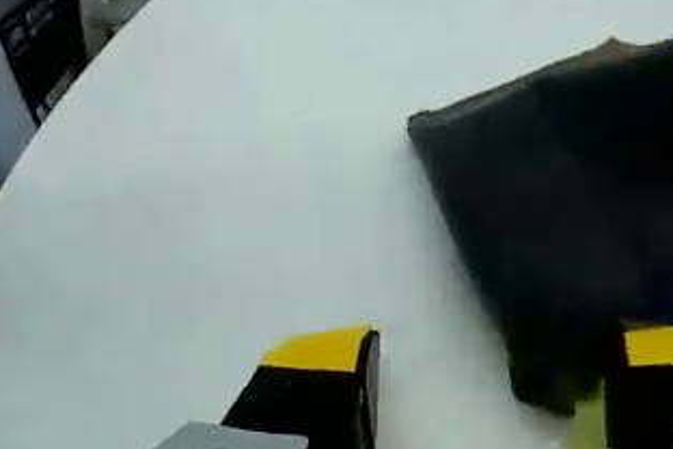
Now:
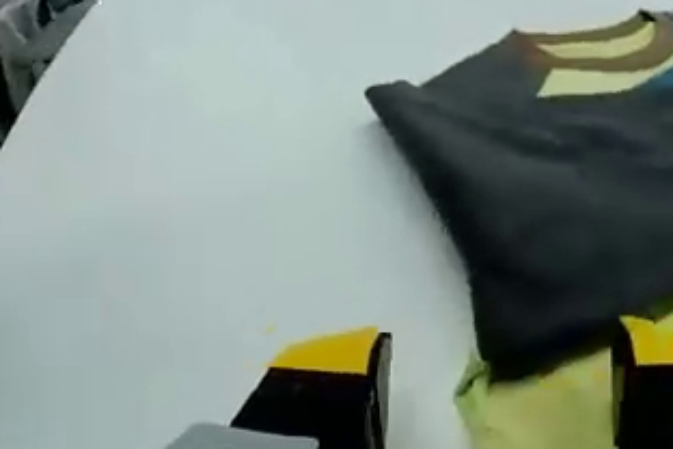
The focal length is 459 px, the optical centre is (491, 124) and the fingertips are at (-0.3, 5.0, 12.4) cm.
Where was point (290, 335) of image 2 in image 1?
[289, 328]
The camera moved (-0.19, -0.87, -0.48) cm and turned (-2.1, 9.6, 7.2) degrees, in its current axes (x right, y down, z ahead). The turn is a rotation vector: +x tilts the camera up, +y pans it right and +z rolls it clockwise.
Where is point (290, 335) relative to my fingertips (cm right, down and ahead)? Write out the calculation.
Same point in image 1: (289, 328)
Lens distortion: too large to triangulate
Depth: about 14.1 cm
Right of the camera: about -7.2 cm
Down from the camera: about 7.6 cm
Offset = (right, down, depth) - fingertips = (-7.2, 7.6, 14.1) - (-0.3, 5.0, 12.4) = (-6.9, 2.6, 1.7) cm
Between the fingers? no
